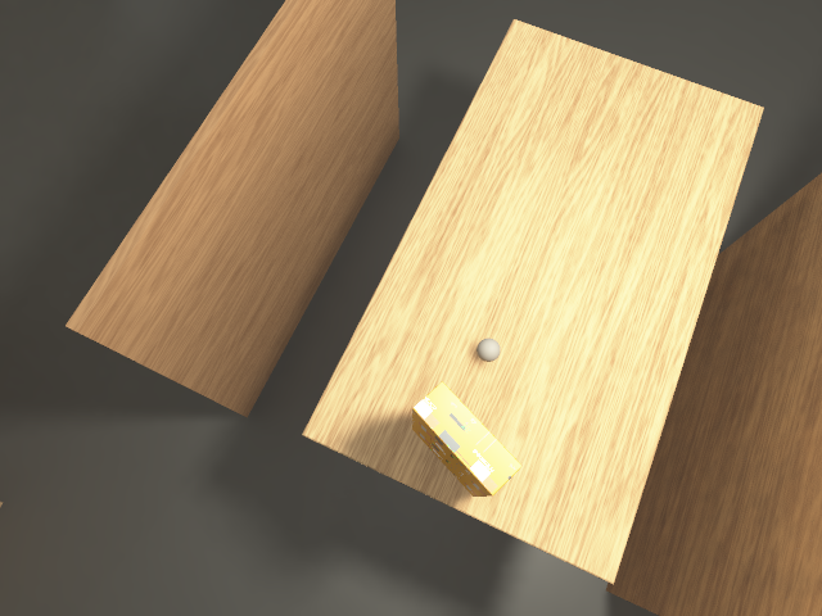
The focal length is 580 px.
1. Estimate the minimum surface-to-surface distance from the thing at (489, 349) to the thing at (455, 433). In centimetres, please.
11.1 cm.
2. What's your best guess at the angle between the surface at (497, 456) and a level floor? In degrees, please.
0°.
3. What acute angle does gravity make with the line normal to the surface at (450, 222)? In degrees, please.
0°.
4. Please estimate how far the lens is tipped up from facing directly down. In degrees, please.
18°.
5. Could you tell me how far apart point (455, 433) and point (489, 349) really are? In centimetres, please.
25.6 cm.
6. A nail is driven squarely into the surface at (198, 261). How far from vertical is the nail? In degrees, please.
90°.
